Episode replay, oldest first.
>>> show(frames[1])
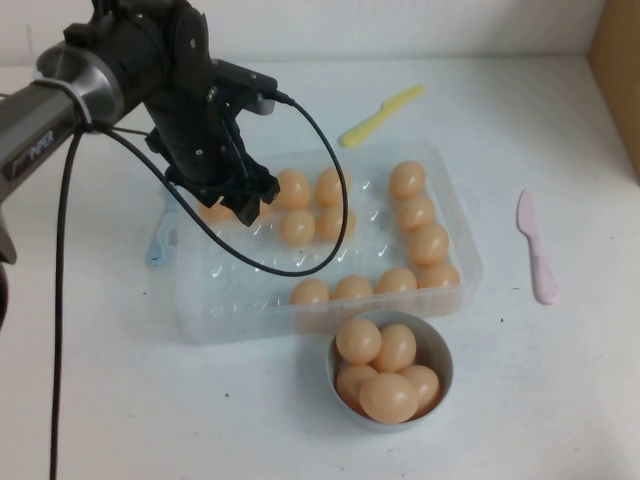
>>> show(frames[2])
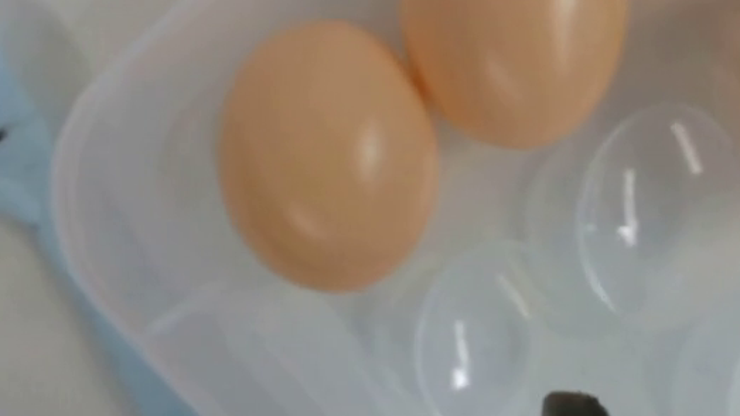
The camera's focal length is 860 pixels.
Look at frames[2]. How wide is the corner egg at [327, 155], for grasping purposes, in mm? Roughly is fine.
41 mm
